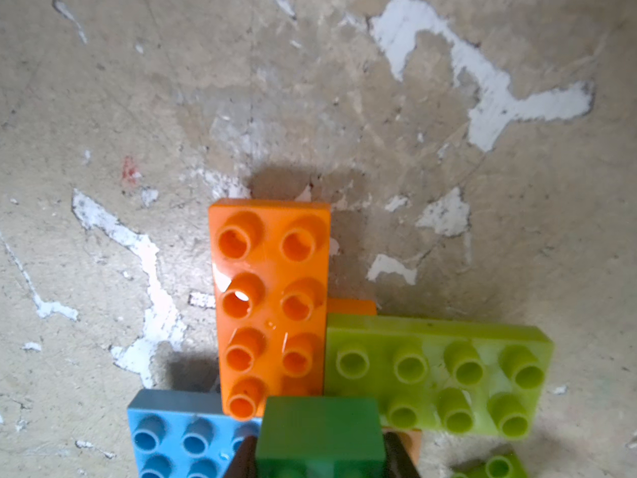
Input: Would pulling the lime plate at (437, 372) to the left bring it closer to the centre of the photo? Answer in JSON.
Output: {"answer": "yes"}
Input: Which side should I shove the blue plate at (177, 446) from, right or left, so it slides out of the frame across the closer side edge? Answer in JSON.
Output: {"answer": "right"}
